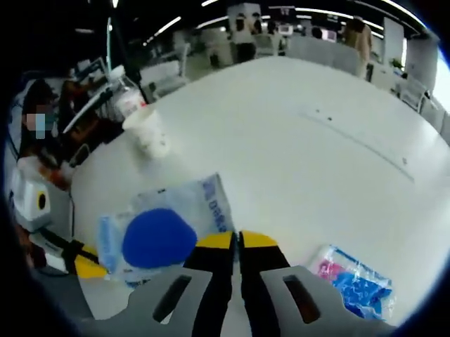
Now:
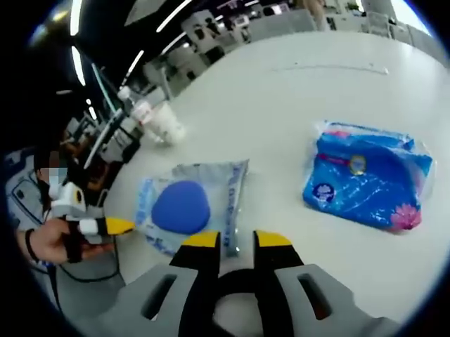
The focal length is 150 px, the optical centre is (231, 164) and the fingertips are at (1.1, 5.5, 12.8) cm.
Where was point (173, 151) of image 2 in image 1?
[150, 167]
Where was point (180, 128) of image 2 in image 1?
[164, 144]
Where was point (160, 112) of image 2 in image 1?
[145, 121]
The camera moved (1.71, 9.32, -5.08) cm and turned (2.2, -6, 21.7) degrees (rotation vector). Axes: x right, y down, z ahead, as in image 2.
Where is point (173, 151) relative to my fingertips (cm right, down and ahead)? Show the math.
Same point in image 1: (150, 167)
Lens distortion: too large to triangulate
Estimated depth ~ 29.4 cm
Right of the camera ~ -12.2 cm
Down from the camera ~ -2.8 cm
From the fingertips = (right, down, depth) - fingertips = (-12.2, -2.8, 29.4) - (1.1, 5.5, 12.8) = (-13.3, -8.3, 16.6) cm
Between the fingers? no
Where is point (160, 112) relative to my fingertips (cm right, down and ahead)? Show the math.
Same point in image 1: (145, 121)
Lens distortion: too large to triangulate
Estimated depth ~ 25.2 cm
Right of the camera ~ -13.7 cm
Down from the camera ~ -10.0 cm
From the fingertips = (right, down, depth) - fingertips = (-13.7, -10.0, 25.2) - (1.1, 5.5, 12.8) = (-14.8, -15.5, 12.4) cm
Between the fingers? no
